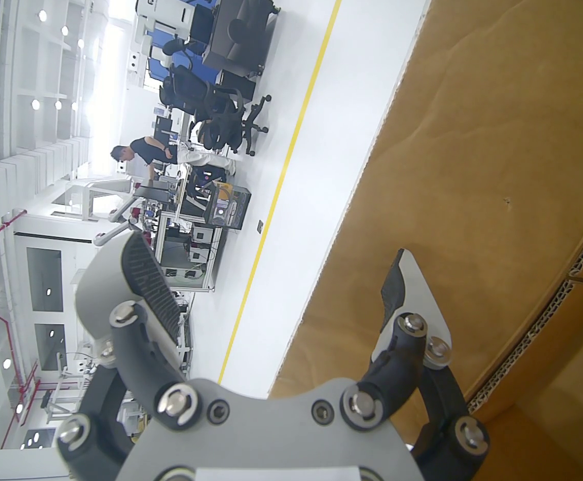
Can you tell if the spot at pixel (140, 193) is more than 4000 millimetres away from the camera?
no

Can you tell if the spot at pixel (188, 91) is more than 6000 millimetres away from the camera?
no

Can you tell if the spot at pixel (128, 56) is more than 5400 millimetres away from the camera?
yes

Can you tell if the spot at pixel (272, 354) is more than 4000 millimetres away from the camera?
no

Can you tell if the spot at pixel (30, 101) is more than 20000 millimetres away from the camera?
no

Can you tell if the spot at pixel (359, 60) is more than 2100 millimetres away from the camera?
no

